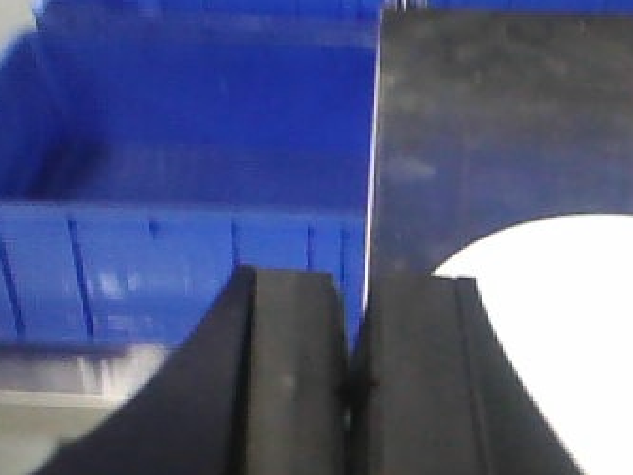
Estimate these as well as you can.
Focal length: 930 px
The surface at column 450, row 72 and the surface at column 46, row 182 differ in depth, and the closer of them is the surface at column 450, row 72.
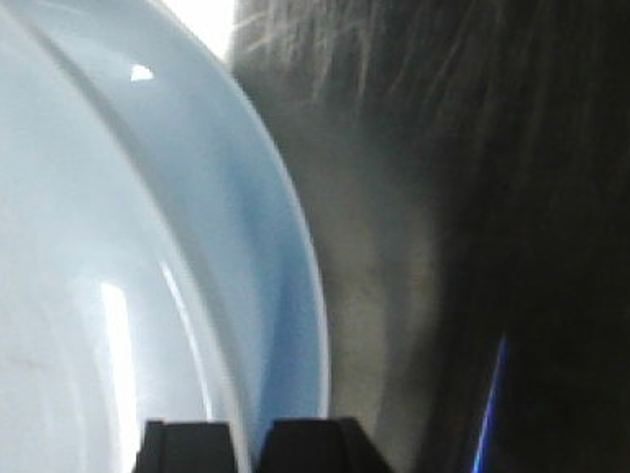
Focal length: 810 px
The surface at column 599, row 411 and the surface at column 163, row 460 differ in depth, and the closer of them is the surface at column 163, row 460.
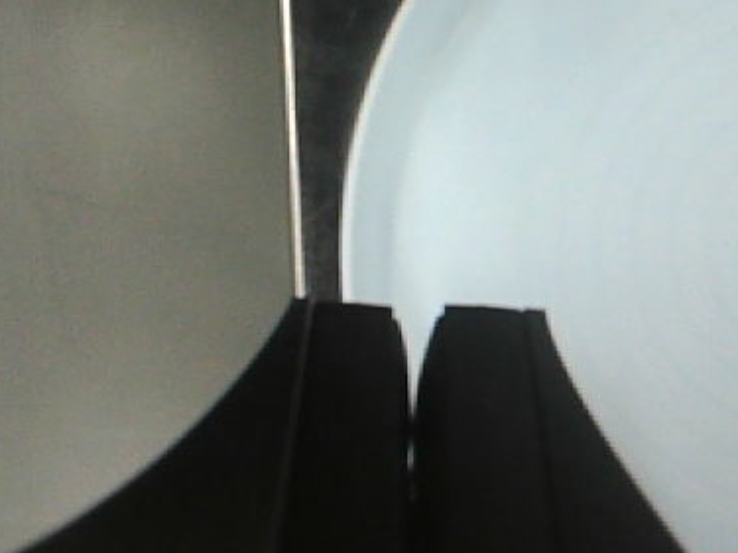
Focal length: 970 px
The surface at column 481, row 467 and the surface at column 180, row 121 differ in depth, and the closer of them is the surface at column 481, row 467.
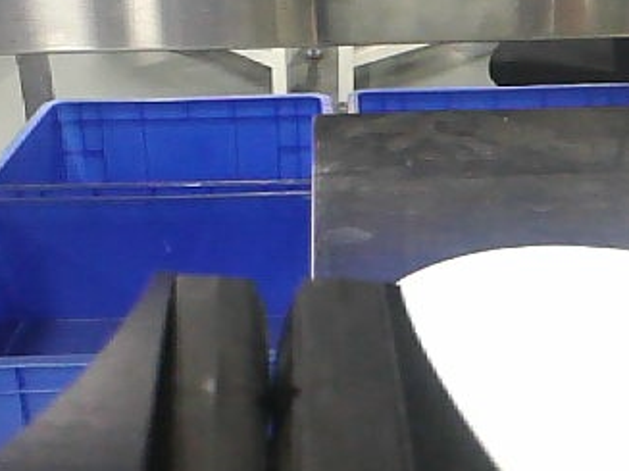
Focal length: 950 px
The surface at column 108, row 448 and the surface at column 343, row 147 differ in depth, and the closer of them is the surface at column 108, row 448.
